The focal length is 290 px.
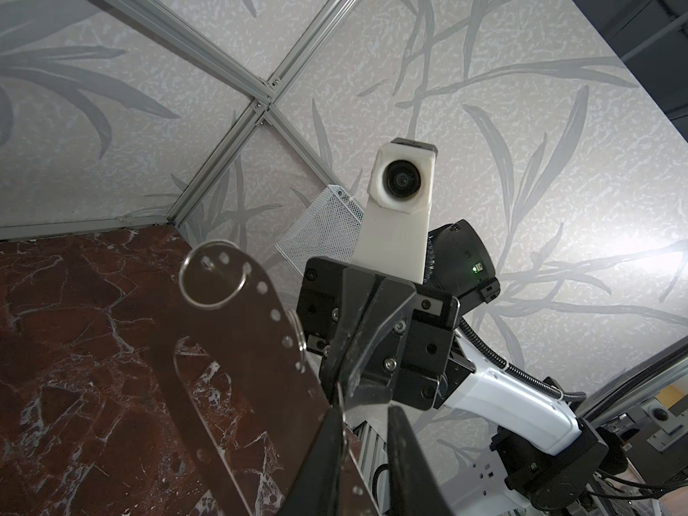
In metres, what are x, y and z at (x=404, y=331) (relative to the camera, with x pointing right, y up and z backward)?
(0.036, -0.039, -0.164)

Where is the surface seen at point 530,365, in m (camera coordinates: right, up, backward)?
(0.454, -0.243, -0.669)

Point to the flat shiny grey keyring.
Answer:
(257, 379)

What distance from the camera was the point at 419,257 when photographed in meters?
0.176

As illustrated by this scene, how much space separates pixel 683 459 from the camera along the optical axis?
1.662ft

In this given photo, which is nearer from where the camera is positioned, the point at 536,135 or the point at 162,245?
the point at 536,135

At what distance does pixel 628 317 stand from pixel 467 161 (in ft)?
1.601

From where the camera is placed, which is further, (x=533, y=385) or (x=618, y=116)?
(x=618, y=116)

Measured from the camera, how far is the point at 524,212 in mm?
620

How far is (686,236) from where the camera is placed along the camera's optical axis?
21.77 inches

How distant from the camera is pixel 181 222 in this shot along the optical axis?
809mm

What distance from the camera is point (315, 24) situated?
24.81 inches

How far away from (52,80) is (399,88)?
572 millimetres

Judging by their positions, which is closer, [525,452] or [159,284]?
[525,452]

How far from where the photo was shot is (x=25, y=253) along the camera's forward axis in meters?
0.476

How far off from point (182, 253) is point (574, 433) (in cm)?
78.7

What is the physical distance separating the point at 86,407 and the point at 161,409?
0.297 ft

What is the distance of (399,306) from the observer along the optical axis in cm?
14.9
